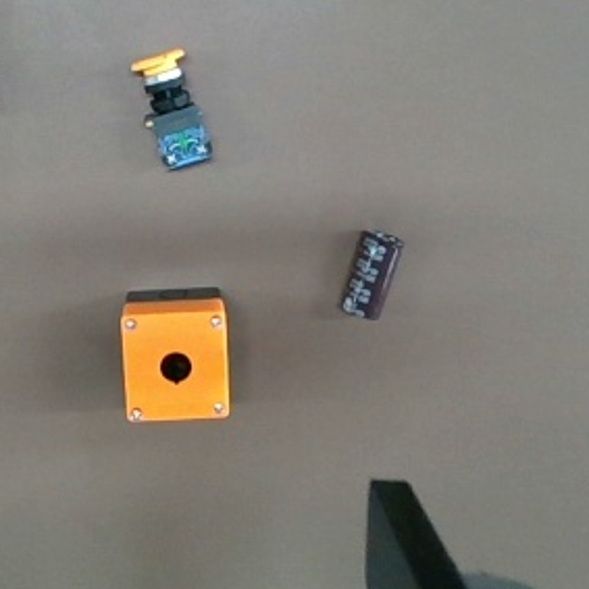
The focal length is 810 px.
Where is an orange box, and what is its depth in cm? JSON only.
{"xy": [175, 329], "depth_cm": 55.5}
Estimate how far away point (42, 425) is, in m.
0.631
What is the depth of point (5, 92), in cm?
58.3
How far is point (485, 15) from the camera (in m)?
0.579
